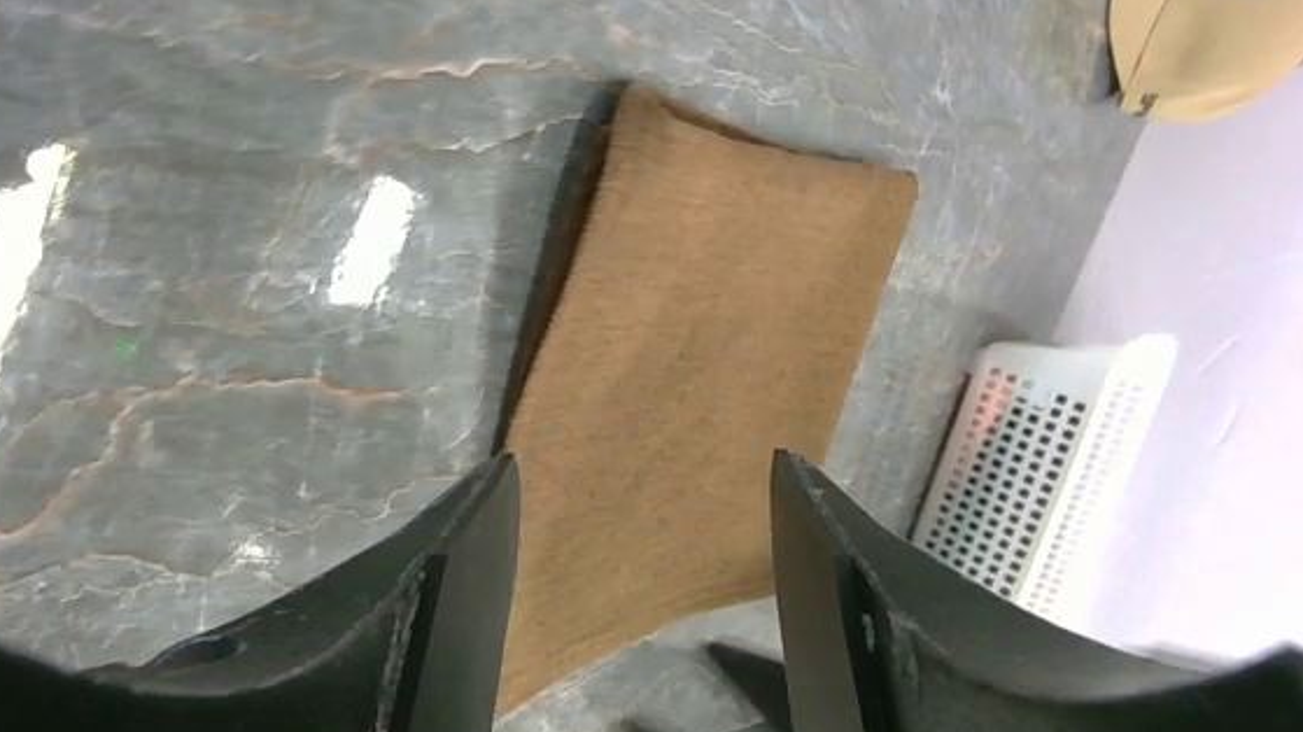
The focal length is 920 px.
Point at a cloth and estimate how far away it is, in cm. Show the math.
Location: (714, 313)
Edge pixels: (589, 663), (768, 148)
Span in the image = √((768 - 589)² + (663 - 148)²) = 545 px
Real span ≈ 24.0 cm
Distance = focal length · real span / span in the image = 920 · 24.0 / 545 = 40.5 cm
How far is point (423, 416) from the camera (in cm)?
28.5
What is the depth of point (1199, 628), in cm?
80.7
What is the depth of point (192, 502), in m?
0.23
